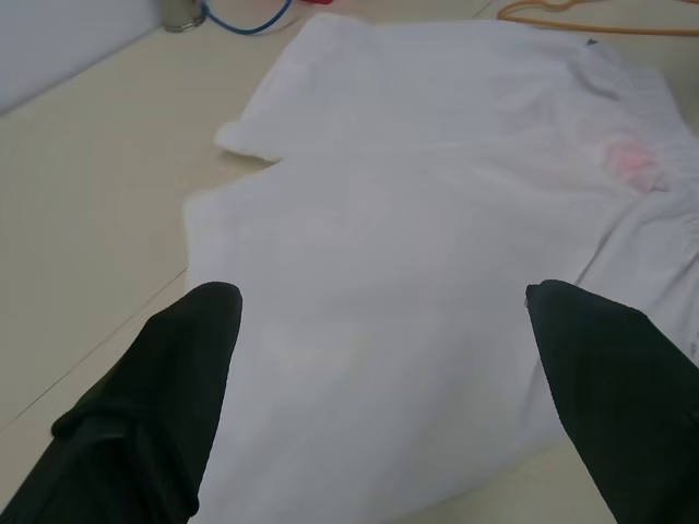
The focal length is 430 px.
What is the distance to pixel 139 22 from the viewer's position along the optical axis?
0.570m

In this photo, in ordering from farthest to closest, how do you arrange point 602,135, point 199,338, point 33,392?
point 602,135 → point 33,392 → point 199,338

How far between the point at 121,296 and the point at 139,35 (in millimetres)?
465

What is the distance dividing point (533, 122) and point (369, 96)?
14.6 cm

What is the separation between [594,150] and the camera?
291mm

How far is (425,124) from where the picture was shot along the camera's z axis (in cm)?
34.6

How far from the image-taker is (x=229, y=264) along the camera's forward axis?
0.276m

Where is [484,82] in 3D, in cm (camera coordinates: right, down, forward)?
(11.9, -16.0, 37.5)

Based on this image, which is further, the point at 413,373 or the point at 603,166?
the point at 603,166

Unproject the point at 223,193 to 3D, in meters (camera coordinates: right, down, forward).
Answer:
(-0.093, -0.054, 0.325)

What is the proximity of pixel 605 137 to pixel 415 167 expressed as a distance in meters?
0.133

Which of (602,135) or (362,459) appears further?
(602,135)

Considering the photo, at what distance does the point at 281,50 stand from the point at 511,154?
1.047ft

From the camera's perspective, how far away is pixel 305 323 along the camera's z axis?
0.236 meters

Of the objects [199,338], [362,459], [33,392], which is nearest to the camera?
[199,338]

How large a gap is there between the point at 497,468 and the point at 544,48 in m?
0.370

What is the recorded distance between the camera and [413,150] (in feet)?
1.068

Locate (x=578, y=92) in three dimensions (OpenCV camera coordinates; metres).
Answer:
(0.182, -0.137, 0.339)

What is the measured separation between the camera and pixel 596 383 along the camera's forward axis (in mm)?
73

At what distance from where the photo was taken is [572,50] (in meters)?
0.379

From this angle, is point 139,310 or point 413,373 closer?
point 413,373

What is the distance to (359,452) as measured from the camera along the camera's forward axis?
0.189m

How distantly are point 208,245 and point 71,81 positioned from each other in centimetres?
39.7
